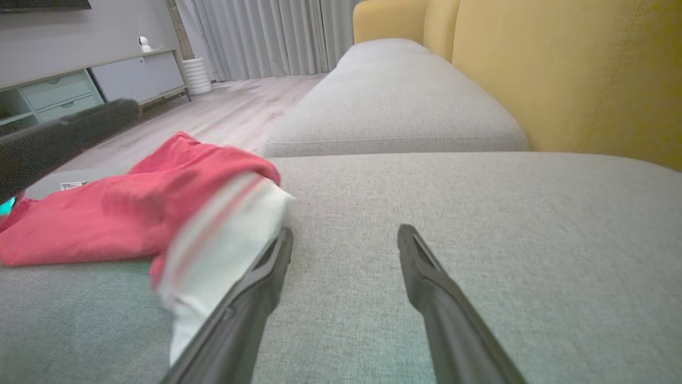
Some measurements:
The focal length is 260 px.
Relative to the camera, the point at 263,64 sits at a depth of 335 centimeters.
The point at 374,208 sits 24 centimeters from the camera.
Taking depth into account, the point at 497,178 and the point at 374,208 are 14 centimeters apart.
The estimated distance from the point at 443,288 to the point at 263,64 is 394 centimeters.
